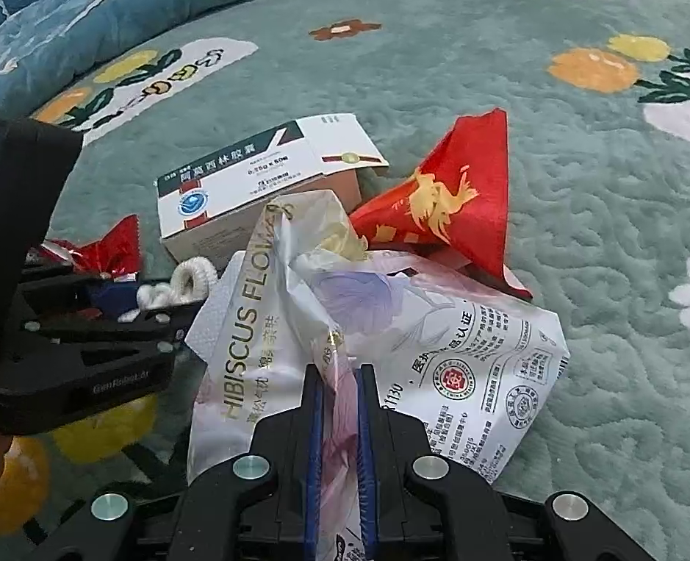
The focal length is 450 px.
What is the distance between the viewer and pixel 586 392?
0.579 ft

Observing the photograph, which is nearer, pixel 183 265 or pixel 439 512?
pixel 439 512

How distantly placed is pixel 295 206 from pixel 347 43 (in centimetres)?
42.0

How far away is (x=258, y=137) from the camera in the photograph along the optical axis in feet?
0.93

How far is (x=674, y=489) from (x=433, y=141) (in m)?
0.26

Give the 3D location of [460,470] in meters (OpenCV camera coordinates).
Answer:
(0.022, 0.036, 0.079)

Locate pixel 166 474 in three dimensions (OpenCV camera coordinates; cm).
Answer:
(-8.6, 9.5, 19.4)

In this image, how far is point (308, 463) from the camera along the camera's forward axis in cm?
8.5

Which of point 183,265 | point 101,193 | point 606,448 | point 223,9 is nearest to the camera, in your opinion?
point 606,448

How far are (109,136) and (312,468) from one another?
1.614ft

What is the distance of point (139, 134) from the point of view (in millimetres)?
431

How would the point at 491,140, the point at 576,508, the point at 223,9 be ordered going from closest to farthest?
the point at 576,508 < the point at 491,140 < the point at 223,9

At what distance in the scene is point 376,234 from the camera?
20.4 centimetres

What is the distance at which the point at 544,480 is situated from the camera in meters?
0.16

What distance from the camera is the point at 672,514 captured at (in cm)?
12.6

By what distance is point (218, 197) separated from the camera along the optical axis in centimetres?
25.9

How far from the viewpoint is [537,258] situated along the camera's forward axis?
230mm

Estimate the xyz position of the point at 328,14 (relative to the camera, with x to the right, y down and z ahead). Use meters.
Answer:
(-0.021, -0.377, 0.567)

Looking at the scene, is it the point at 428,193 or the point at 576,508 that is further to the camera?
the point at 428,193

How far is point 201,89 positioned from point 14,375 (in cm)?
44.0

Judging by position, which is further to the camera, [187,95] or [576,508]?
[187,95]

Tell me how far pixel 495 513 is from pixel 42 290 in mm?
221

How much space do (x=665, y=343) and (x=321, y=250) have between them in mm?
171
